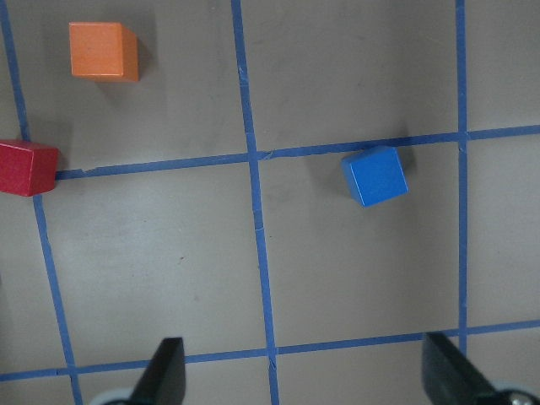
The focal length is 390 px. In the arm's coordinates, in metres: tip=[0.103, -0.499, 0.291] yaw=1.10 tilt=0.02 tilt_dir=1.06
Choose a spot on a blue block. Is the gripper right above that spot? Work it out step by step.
Blue block: at (374, 170)
Going straight down, the gripper lands at: (276, 224)
Error right in the picture ≈ 0.097 m
Error up in the picture ≈ 0.061 m
Picture right, in the arm's axes = (cos(yaw), sin(yaw)) = (cos(1.10), sin(1.10)) = (0.454, 0.891)
Picture up, in the arm's axes = (-sin(yaw), cos(yaw)) = (-0.891, 0.454)
Move = error right × picture right + error up × picture up = 0.097 × (0.454, 0.891) + 0.061 × (-0.891, 0.454) = (-0.010, 0.114) m
Target = tip + move = (0.103, -0.499) + (-0.010, 0.114) = (0.093, -0.385) m
Length of the move = √((-0.010)² + 0.114²) = 0.114 m
Lined up (within 0.02 m)? 0.114 ≥ 0.02, so no
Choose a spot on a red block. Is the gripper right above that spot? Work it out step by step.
Red block: at (27, 162)
Going straight down, the gripper lands at: (276, 224)
Error right in the picture ≈ -0.246 m
Error up in the picture ≈ 0.076 m
Picture right, in the arm's axes = (cos(yaw), sin(yaw)) = (cos(1.10), sin(1.10)) = (0.454, 0.891)
Picture up, in the arm's axes = (-sin(yaw), cos(yaw)) = (-0.891, 0.454)
Move = error right × picture right + error up × picture up = -0.246 × (0.454, 0.891) + 0.076 × (-0.891, 0.454) = (-0.179, -0.185) m
Target = tip + move = (0.103, -0.499) + (-0.179, -0.185) = (-0.076, -0.684) m
Length of the move = √((-0.179)² + (-0.185)²) = 0.257 m
Lined up (within 0.02 m)? 0.257 ≥ 0.02, so no
